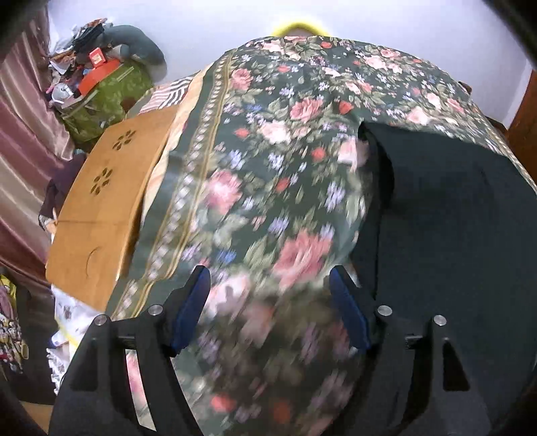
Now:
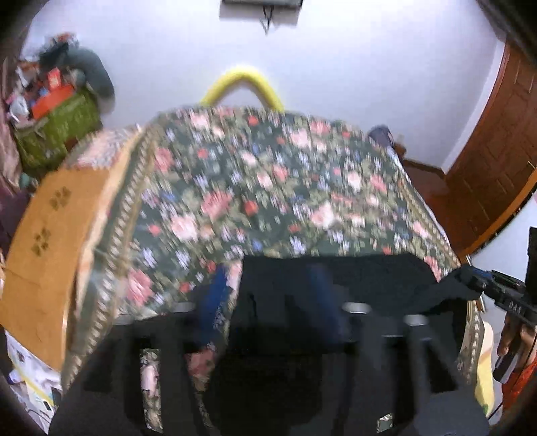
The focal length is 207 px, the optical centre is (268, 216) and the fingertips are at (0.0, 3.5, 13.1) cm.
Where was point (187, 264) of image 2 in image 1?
[282, 163]
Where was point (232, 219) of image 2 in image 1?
[328, 116]
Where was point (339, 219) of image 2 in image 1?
[434, 118]
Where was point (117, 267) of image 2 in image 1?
[198, 170]
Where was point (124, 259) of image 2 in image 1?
[206, 162]
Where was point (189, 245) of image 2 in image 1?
[281, 147]
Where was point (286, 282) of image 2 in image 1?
[414, 143]
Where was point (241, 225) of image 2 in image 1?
[339, 120]
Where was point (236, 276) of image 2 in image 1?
[349, 153]
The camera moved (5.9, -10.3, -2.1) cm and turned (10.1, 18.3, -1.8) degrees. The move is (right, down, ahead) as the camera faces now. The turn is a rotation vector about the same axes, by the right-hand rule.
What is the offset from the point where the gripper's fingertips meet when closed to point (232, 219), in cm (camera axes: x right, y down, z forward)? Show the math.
In image 1: (328, 116)
Lens distortion: too large to triangulate
Depth ≈ 34.1 cm
Right of the camera = (x - centre x) × depth / focal length = (232 - 268) × 34.1 / 207 = -5.9 cm
Down from the camera = (y - centre y) × depth / focal length = (219 - 216) × 34.1 / 207 = 0.5 cm
Offset = (right, down, depth) - fingertips = (-5.9, 0.5, 34.1) - (0.0, 3.5, 13.1) = (-5.9, -3.0, 21.0) cm
Would the fingertips close on that exact spot? no
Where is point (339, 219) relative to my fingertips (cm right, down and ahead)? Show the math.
In image 1: (434, 118)
Lens distortion: too large to triangulate
Depth ≈ 32.5 cm
Right of the camera ≈ 11.6 cm
Down from the camera ≈ 0.5 cm
Offset = (right, down, depth) - fingertips = (11.6, 0.5, 32.5) - (0.0, 3.5, 13.1) = (11.6, -3.0, 19.4) cm
Would the fingertips close on that exact spot? no
